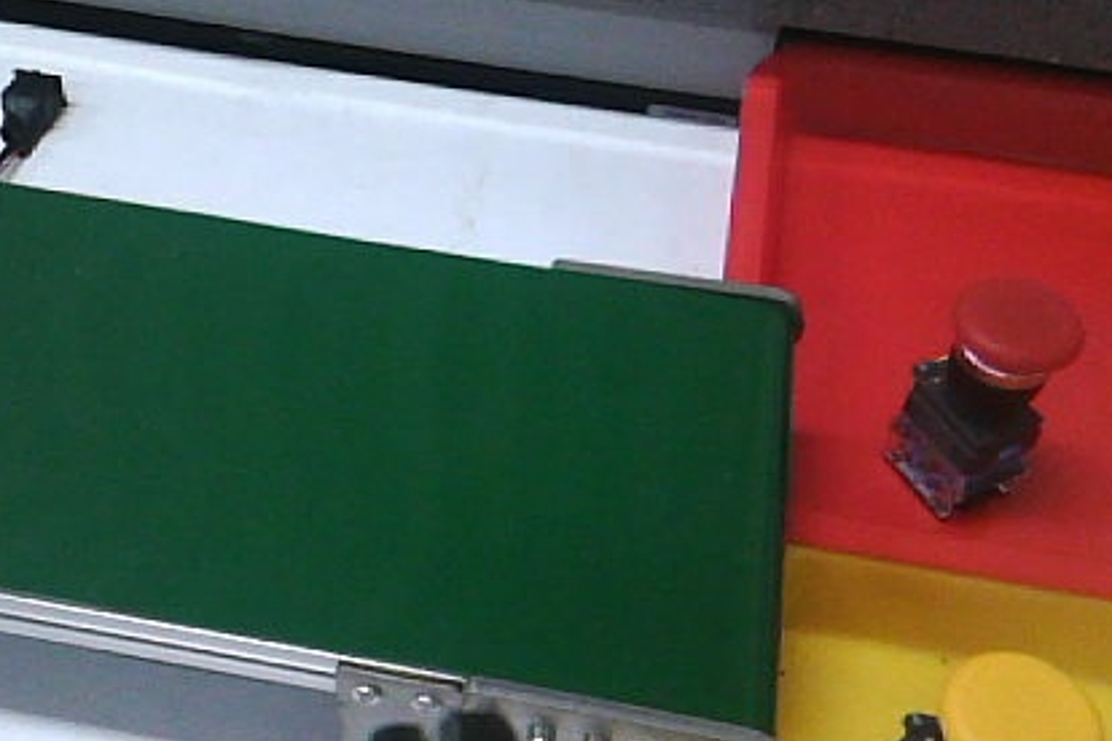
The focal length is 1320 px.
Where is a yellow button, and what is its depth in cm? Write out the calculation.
Pixel: (1022, 728)
Edges: (941, 727), (1099, 727)
Size in the image = 1099 − 941 = 158 px
Real size ≈ 3.7 cm
Distance from the camera = focal length × real size ÷ size in the image = 1320 × 3.7 ÷ 158 = 30.9 cm
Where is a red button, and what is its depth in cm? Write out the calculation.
Pixel: (1016, 326)
Edges: (957, 327), (1083, 327)
Size in the image = 1083 − 957 = 126 px
Real size ≈ 3.6 cm
Distance from the camera = focal length × real size ÷ size in the image = 1320 × 3.6 ÷ 126 = 37.7 cm
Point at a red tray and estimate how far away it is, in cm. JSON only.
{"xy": [903, 178], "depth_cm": 54.8}
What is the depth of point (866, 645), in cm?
41.4
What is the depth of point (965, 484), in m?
0.42
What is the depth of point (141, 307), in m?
0.40
